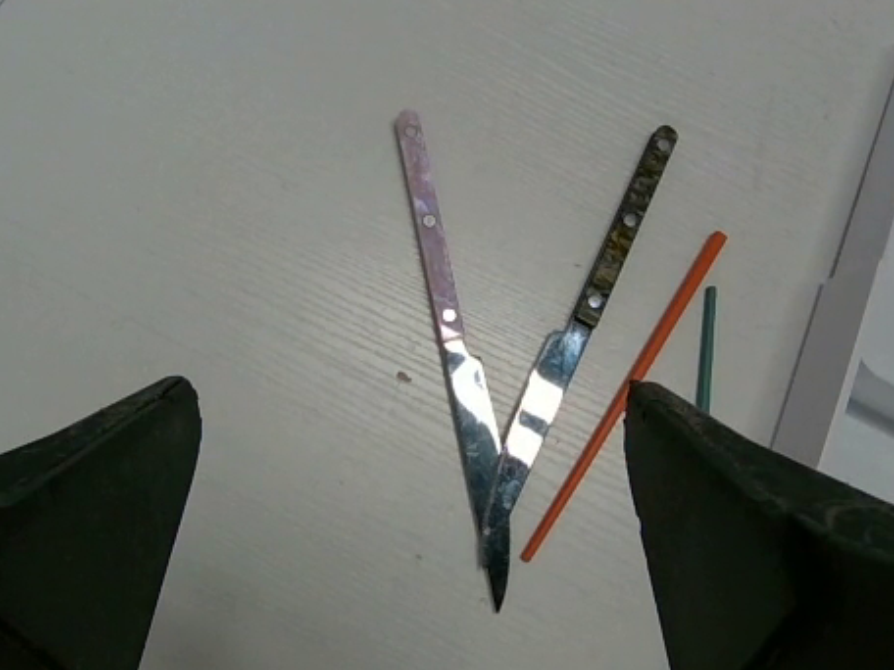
How far does the orange chopstick sit to either side of the jaws, in inches? A rough figure will do. Number only. Count left as positive. -6
How much more must the gripper move forward for its fingers to be level with the orange chopstick, in inches? A rough figure will do. Number only. 8
